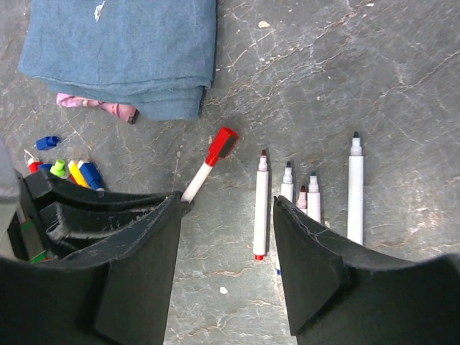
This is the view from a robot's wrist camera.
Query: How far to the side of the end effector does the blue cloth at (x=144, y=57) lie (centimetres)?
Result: Left: 6.9 cm
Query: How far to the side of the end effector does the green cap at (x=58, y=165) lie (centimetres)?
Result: Left: 20.4 cm
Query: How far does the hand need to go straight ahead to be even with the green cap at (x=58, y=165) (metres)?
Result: 0.138 m
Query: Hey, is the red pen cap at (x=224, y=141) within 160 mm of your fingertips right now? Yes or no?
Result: Yes
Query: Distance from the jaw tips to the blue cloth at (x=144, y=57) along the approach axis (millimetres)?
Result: 142 mm
